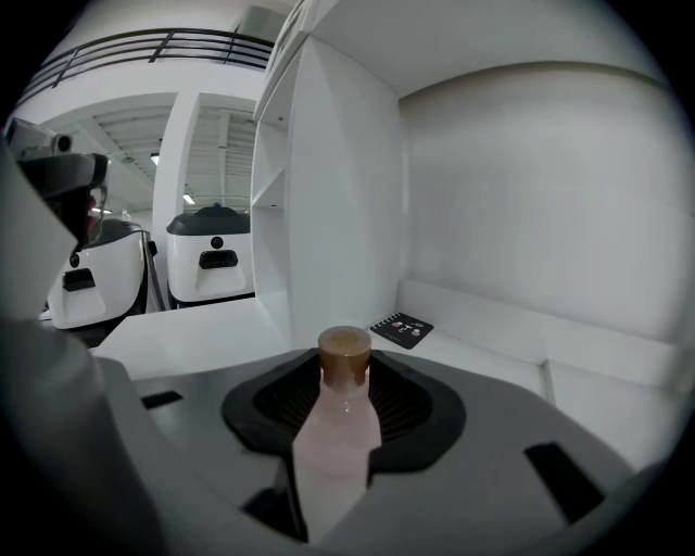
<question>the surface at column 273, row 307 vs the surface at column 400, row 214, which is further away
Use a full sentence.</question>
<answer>Given the surface at column 273, row 307 and the surface at column 400, row 214, the farther one from the lens is the surface at column 273, row 307.</answer>
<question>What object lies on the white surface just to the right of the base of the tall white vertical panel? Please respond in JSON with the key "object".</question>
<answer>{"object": "black spiral-bound notebook"}</answer>
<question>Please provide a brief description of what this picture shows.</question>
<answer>A wide-angle view shows a gripper in the foreground in front of white surfaces and shelving, with white and dark grey machines and a black railing in the background.</answer>
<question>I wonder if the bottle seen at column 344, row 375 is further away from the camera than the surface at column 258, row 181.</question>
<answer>no</answer>
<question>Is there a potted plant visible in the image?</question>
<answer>No, there is no potted plant visible in the image.</answer>
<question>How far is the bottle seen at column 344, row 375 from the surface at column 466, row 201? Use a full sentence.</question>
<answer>The straight-line distance between the bottle seen at column 344, row 375 and the surface at column 466, row 201 is 12.7 inches.</answer>
